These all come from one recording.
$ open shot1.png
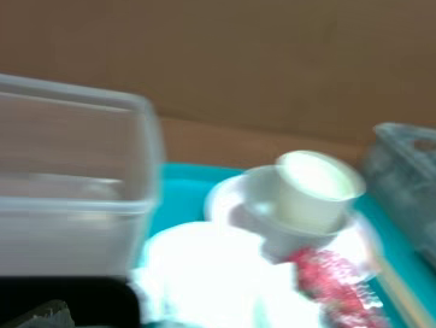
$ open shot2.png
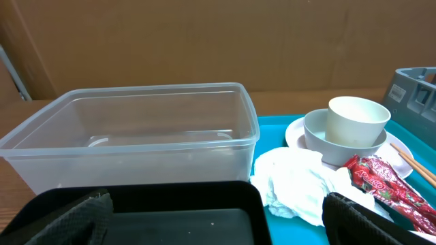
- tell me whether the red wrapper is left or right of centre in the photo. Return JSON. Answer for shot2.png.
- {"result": "right"}
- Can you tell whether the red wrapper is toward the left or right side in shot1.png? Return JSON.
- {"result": "right"}
